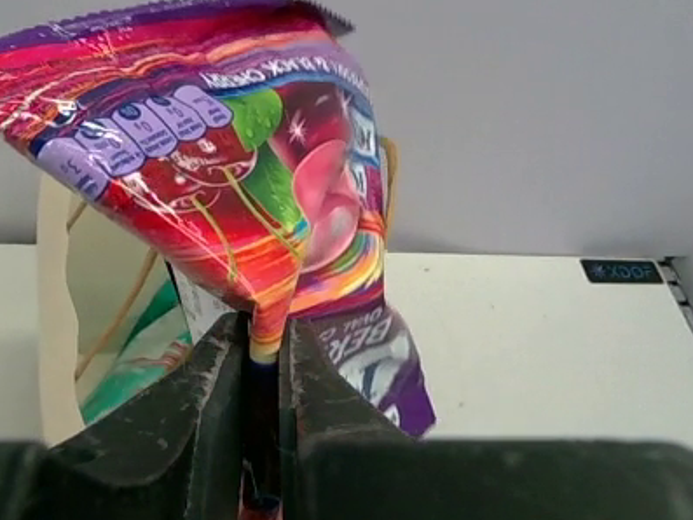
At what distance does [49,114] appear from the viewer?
4.51 inches

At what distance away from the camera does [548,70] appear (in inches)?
23.30

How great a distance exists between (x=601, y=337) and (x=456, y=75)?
37.3cm

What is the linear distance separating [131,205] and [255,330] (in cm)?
3.4

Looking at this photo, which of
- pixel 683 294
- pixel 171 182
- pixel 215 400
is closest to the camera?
pixel 215 400

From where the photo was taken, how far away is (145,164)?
4.68 inches

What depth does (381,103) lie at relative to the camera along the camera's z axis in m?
0.59

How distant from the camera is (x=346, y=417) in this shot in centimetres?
8.9

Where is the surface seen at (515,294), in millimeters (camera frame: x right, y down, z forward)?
(188, 38, 787)

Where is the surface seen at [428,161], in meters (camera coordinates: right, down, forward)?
(0.077, -0.094, 0.662)

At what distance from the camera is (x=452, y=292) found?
761 millimetres

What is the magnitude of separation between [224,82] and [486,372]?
0.62m

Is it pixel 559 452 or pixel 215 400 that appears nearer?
pixel 559 452

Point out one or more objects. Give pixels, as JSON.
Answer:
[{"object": "teal-and-white packet", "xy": [144, 348]}]

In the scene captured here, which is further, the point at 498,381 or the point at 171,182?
the point at 498,381

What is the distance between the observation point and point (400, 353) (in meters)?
0.19

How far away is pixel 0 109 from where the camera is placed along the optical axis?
11.3cm
